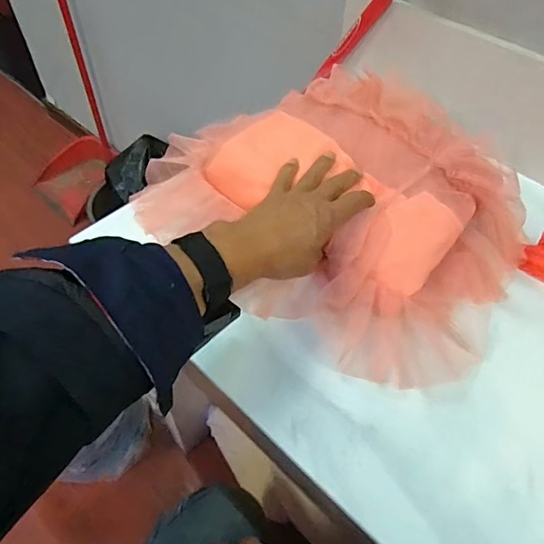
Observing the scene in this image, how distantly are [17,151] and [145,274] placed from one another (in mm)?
1499

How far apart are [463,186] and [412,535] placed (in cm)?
35.1

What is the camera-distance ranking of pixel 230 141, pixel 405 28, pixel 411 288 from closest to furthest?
1. pixel 411 288
2. pixel 230 141
3. pixel 405 28

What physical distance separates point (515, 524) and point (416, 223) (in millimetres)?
282

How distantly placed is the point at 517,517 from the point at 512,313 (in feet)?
0.642

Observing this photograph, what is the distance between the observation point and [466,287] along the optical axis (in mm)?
487

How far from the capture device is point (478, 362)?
46.0cm

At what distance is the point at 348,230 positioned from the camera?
1.583ft

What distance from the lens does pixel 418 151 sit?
1.764 feet

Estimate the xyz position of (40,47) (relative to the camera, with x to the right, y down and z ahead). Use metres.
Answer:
(-0.818, -0.794, 1.675)

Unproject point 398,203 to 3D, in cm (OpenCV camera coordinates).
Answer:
(13.5, -7.3, 50.5)

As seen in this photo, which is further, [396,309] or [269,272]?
[396,309]

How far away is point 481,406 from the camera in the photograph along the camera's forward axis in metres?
0.438

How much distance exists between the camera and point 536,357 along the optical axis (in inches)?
18.51

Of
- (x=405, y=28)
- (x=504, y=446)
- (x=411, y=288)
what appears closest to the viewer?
(x=504, y=446)

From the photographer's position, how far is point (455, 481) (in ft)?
1.324

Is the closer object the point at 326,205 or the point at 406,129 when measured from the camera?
the point at 326,205

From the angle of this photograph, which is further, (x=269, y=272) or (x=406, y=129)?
(x=406, y=129)

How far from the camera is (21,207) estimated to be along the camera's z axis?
1.568 meters

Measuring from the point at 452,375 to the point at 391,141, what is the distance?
0.872 ft

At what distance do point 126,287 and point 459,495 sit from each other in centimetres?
31.9

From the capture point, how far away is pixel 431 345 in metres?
0.463

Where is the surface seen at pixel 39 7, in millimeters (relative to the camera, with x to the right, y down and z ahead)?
(-770, -879, 1572)
